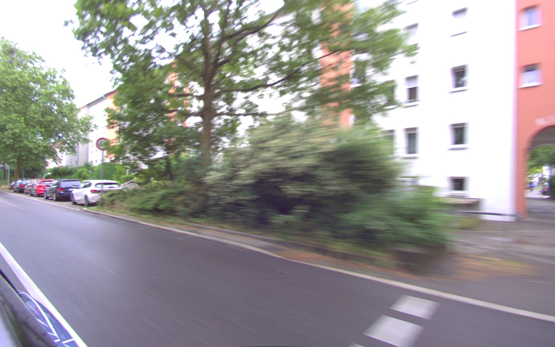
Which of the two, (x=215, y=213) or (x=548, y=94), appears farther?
(x=548, y=94)

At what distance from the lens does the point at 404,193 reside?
5.39 meters

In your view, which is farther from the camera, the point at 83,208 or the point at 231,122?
the point at 83,208

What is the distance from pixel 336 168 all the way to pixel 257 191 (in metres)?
2.20

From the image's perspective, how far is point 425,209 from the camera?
201 inches

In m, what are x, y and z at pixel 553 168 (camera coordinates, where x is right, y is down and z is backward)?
(26.42, -0.40, -27.16)

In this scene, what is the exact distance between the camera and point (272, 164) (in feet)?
19.3

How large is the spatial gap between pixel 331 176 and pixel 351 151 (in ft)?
2.02

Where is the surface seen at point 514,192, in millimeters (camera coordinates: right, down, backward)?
(10125, 800, -12120)

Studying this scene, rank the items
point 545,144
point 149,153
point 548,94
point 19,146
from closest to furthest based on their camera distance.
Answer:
point 149,153 < point 548,94 < point 545,144 < point 19,146

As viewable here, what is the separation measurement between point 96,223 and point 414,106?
1500 centimetres

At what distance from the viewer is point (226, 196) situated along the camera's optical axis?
7.16 meters

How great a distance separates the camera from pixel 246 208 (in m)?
6.91

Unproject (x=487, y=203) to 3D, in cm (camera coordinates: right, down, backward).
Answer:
(944, 133, -1270)

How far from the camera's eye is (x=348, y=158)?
19.2 ft

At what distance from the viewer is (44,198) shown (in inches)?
838

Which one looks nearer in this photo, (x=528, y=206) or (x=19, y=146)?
(x=528, y=206)

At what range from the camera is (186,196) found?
30.0 feet

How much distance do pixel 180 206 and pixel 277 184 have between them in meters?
3.78

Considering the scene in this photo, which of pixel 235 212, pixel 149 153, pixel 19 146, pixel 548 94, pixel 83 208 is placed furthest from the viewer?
pixel 19 146

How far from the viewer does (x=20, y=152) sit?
1435 inches

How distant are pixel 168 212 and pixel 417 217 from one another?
7.05 metres

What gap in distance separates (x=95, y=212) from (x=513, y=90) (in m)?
18.2
